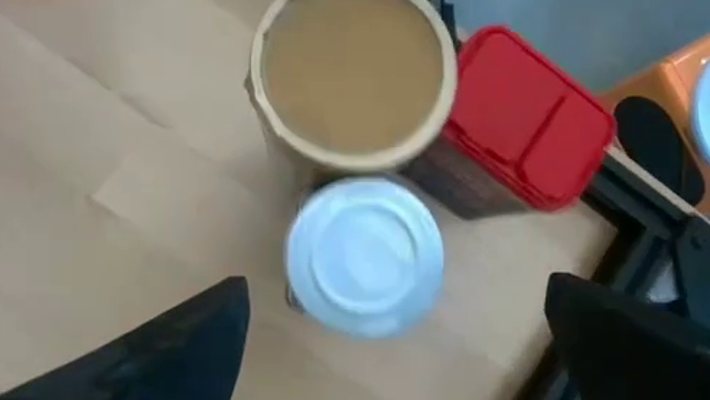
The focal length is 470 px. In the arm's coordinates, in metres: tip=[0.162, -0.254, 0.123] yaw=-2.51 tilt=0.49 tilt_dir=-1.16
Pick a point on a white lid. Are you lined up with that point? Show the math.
White lid: at (364, 246)
Where the gripper would land: (380, 299)
Error right in the picture ~ -0.004 m
Error up in the picture ~ 0.014 m
Picture right, in the arm's axes = (cos(yaw), sin(yaw)) = (cos(-2.51), sin(-2.51)) = (-0.807, -0.590)
Picture up, in the arm's axes = (-sin(yaw), cos(yaw)) = (0.590, -0.807)
Move = error right * picture right + error up * picture up = -0.004 * (-0.807, -0.590) + 0.014 * (0.590, -0.807) = (0.011, -0.009) m
New position = tip + move = (0.162, -0.254) + (0.011, -0.009) = (0.173, -0.263) m
Distance to move = sqrt(0.011**2 + (-0.009)**2) = 0.014 m
Lined up (within 0.02 m)? 0.014 < 0.02, so yes
